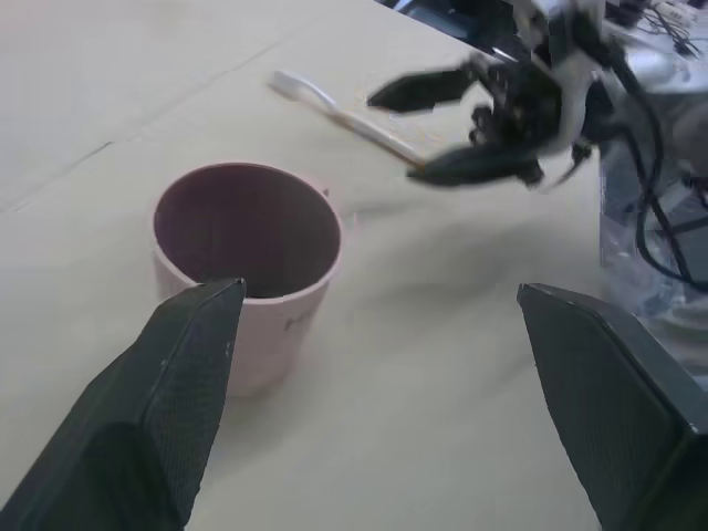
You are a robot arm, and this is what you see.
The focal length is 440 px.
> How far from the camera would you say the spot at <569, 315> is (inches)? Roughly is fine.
About 3 inches from the camera.
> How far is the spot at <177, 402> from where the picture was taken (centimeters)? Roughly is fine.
Looks like 6 centimeters.
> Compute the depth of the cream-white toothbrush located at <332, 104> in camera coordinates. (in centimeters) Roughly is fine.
The camera is 42 centimeters from the cream-white toothbrush located at <332, 104>.
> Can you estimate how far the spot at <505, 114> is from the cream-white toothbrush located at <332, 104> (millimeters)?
That's roughly 189 millimeters.
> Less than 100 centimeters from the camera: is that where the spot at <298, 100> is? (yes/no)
Yes
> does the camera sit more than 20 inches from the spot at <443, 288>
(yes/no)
No
